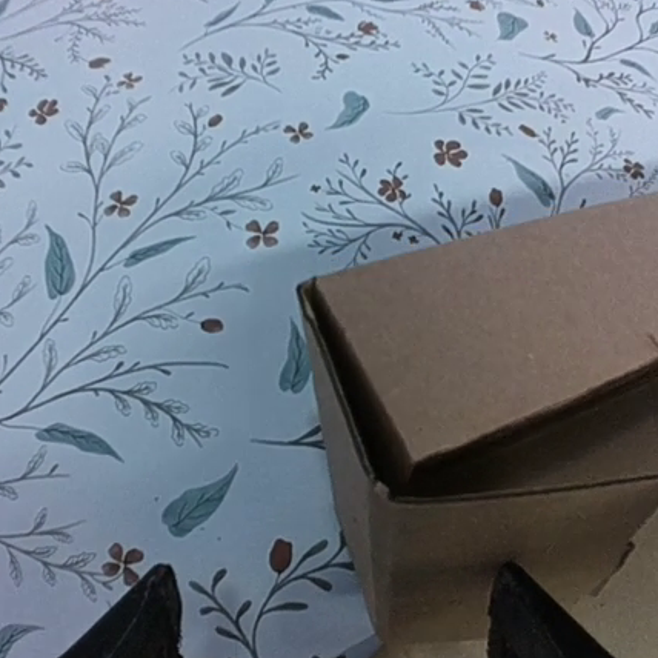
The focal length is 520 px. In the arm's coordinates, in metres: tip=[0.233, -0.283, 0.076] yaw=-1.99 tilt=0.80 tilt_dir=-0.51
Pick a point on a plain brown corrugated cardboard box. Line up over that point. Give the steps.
Plain brown corrugated cardboard box: pixel (471, 403)
Spot straight below the gripper: (314, 564)
Offset right in the image ≈ 0.019 m
Offset up in the image ≈ 0.034 m
Image right, in the arm's axes = (cos(yaw), sin(yaw)) = (cos(-1.99), sin(-1.99)) = (-0.407, -0.913)
Image up, in the arm's axes = (-sin(yaw), cos(yaw)) = (0.913, -0.407)
Move = offset right · image right + offset up · image up = 0.019 · (-0.407, -0.913) + 0.034 · (0.913, -0.407) = (0.023, -0.031) m
Target = tip + move = (0.233, -0.283) + (0.023, -0.031) = (0.256, -0.314) m
Distance to move = √(0.023² + (-0.031)²) = 0.039 m
Lined up before moving (within 0.02 m)? 0.039 ≥ 0.02, so no
